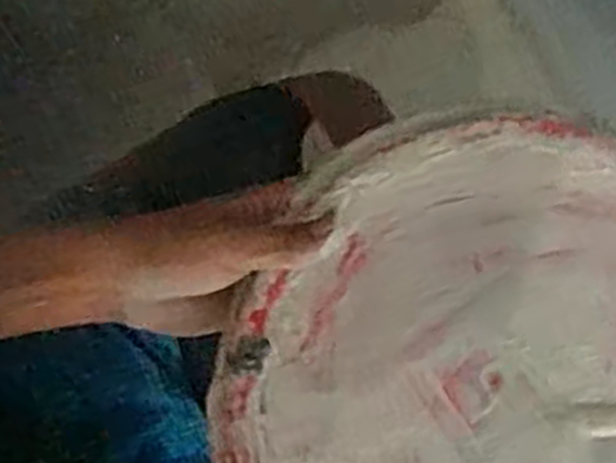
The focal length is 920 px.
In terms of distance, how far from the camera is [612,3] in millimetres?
943

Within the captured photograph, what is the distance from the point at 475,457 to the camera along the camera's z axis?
0.504 meters

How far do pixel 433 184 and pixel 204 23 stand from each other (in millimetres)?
608

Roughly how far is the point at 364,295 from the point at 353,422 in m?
0.070

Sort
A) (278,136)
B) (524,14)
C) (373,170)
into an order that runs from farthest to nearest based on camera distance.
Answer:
(524,14) → (278,136) → (373,170)

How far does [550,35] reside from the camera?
923 millimetres

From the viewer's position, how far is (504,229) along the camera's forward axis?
0.500m

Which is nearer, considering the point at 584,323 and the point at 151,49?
the point at 584,323

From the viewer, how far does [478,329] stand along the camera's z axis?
50.0 centimetres

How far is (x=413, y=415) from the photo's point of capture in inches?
19.72

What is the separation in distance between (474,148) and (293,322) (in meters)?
0.132

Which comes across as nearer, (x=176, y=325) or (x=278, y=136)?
(x=176, y=325)

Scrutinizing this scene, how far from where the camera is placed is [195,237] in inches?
18.79

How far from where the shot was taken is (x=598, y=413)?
32.1cm

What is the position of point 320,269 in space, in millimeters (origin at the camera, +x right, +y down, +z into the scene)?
(7, 20, 491)

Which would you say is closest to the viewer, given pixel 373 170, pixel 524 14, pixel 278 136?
pixel 373 170

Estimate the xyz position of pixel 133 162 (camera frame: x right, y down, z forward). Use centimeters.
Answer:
(-10.9, -4.3, 60.8)

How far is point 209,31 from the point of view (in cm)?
104.0

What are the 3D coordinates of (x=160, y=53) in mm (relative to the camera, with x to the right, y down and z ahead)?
(-150, -184, 1003)

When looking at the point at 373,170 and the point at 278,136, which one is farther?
the point at 278,136

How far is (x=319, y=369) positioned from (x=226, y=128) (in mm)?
187

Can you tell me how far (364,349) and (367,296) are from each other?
2.9 cm

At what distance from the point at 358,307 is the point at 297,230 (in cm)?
6.5
